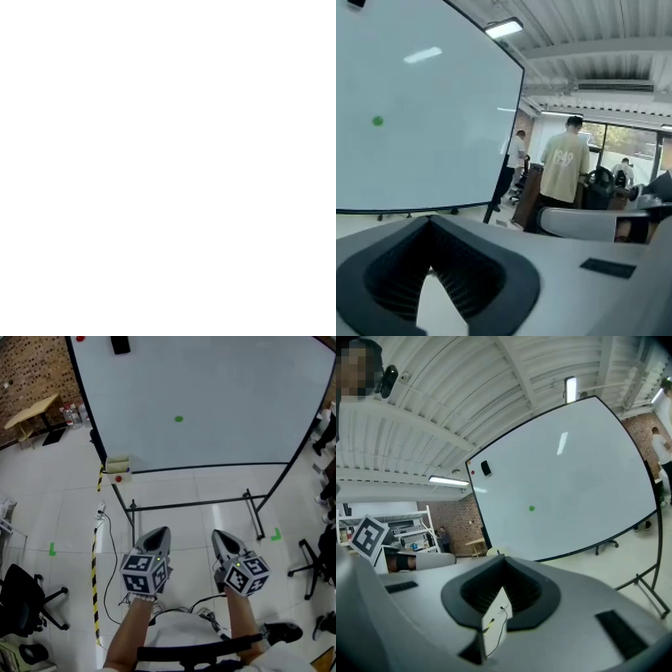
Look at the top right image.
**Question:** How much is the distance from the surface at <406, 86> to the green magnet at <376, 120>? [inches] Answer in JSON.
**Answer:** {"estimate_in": 6.4}

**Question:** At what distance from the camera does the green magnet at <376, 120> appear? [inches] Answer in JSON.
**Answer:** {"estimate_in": 16.3}

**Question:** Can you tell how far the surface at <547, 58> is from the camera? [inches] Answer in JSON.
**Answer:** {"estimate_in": 109.7}

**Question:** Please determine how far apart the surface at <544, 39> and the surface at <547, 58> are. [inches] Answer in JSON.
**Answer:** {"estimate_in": 14.0}

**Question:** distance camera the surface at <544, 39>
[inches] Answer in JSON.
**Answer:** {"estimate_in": 98.4}

